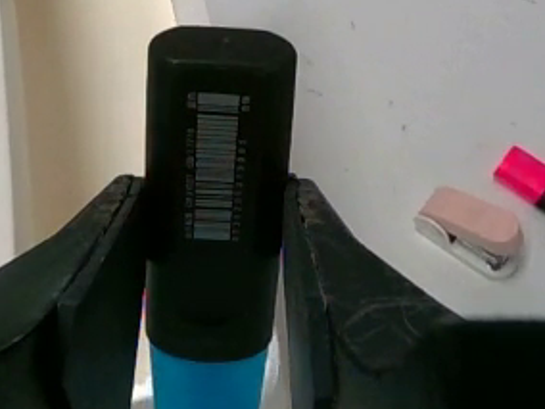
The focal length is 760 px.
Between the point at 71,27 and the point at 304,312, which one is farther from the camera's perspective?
the point at 71,27

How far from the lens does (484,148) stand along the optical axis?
0.51 meters

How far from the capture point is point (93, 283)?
0.09 metres

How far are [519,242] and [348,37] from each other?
0.665 ft

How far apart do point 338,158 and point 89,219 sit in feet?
1.34

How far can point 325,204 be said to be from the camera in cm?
12.7

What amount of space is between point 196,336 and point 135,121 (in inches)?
8.78

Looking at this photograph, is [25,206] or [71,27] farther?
[71,27]

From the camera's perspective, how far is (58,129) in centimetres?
34.7

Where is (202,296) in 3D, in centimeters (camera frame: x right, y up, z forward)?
(-1.3, -1.7, 14.3)

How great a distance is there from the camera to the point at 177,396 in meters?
0.15

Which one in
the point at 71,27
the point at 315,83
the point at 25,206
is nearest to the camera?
the point at 25,206

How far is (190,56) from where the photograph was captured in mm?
124

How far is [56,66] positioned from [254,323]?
0.851 feet

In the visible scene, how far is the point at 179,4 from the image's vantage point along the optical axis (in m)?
0.30

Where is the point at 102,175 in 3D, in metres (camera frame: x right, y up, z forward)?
(-0.078, 0.013, 0.343)

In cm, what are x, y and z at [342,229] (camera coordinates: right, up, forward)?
(1.0, -0.3, 11.3)

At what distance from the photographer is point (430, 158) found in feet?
1.68

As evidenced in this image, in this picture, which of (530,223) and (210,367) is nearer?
(210,367)

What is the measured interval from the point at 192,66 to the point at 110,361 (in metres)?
0.05

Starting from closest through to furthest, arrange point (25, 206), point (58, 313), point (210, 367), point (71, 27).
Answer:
point (58, 313)
point (210, 367)
point (25, 206)
point (71, 27)

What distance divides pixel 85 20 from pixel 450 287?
0.27 meters

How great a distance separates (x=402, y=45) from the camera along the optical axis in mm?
549
